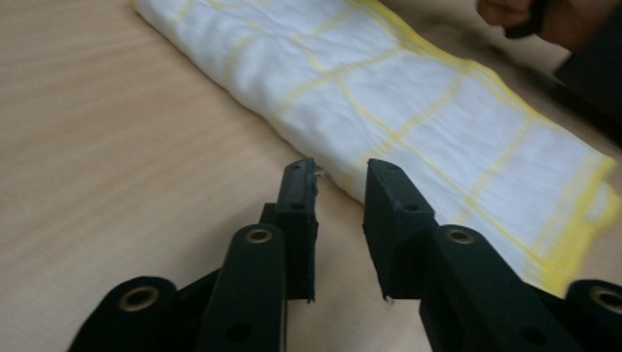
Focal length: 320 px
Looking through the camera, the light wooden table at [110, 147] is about 142 mm away.
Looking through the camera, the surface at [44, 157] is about 134 mm away.
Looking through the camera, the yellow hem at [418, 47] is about 227 mm away.
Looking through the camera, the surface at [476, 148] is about 182 mm away.
